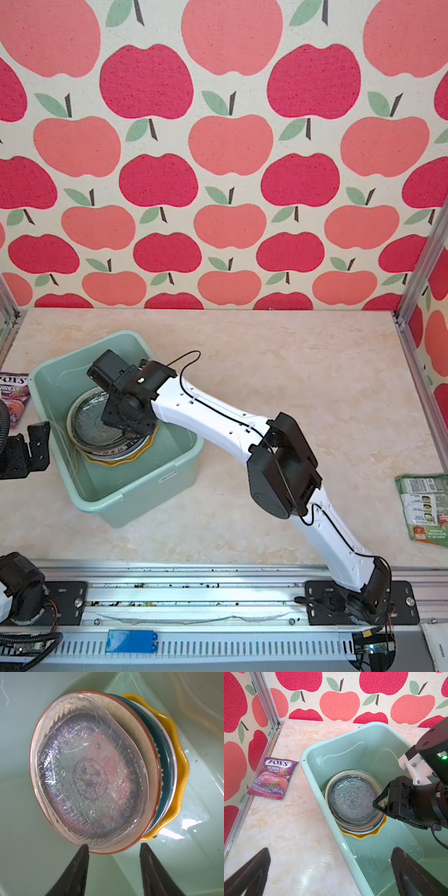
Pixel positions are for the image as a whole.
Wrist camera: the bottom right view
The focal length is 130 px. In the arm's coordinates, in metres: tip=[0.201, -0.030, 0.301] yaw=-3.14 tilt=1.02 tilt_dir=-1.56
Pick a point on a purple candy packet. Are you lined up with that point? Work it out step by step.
Purple candy packet: at (273, 778)
Spot straight below the gripper: (330, 861)
Offset right in the picture ~ -0.199 m
Offset up in the picture ~ 0.233 m
Picture right, in the arm's axes = (cos(yaw), sin(yaw)) = (cos(-3.14), sin(-3.14)) = (-1.000, -0.002)
Picture up, in the arm's axes = (-sin(yaw), cos(yaw)) = (0.002, -1.000)
Move = offset right * picture right + offset up * picture up = -0.199 * (-1.000, -0.002) + 0.233 * (0.002, -1.000) = (0.199, -0.233) m
Goal = tip + move = (0.201, -0.030) + (0.199, -0.233) = (0.400, -0.263) m
Distance to move = sqrt(0.199**2 + (-0.233)**2) = 0.306 m
Lined up (within 0.02 m)? 0.306 >= 0.02, so no
